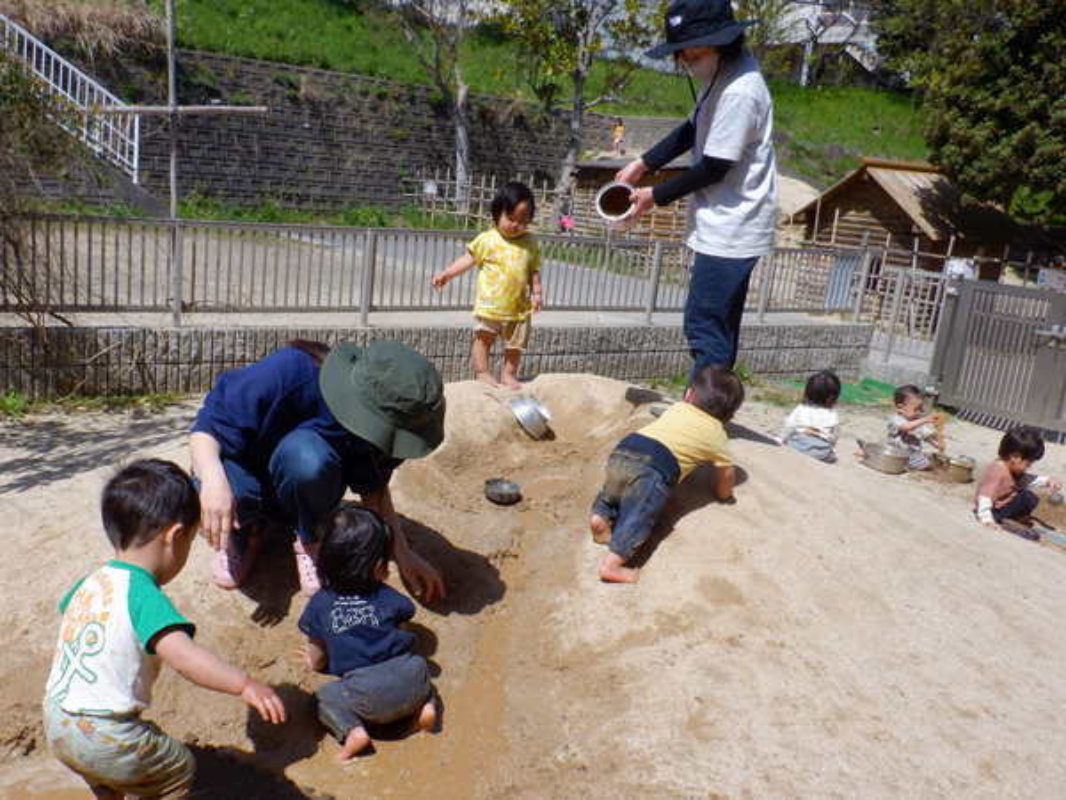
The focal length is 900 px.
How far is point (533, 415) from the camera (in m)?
6.00
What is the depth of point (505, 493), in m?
5.16
